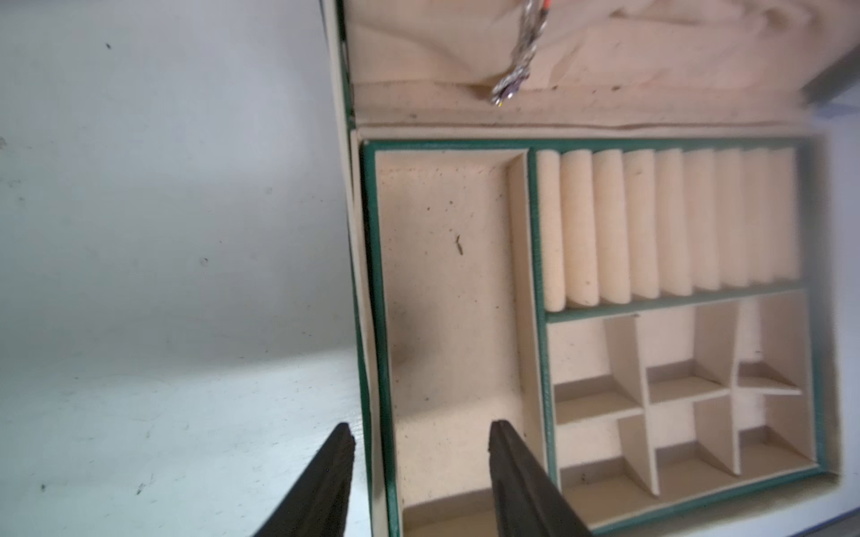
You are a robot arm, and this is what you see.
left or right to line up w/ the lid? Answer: The lid? right.
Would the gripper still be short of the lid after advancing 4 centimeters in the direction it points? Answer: yes
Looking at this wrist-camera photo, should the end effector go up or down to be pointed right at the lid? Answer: Up in the wrist-cam view.
